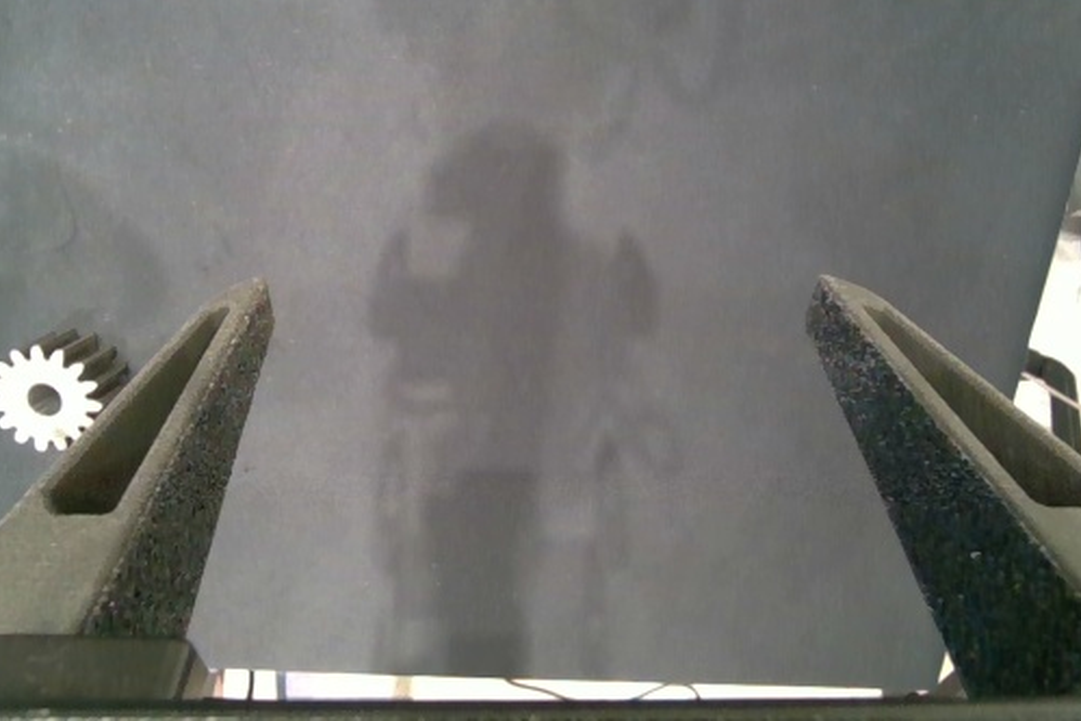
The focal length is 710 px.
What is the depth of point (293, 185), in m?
0.32
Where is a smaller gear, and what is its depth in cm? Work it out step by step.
Position in the image: (59, 382)
Edge pixels: (9, 429), (97, 340)
Apparent size = sqrt((97 - 9)**2 + (429 - 340)**2) = 125 px
Real size ~ 5.5 cm
Depth = focal length * real size / apparent size = 710 * 5.5 / 125 = 31.2 cm
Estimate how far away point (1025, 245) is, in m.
0.33
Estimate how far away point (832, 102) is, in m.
0.31
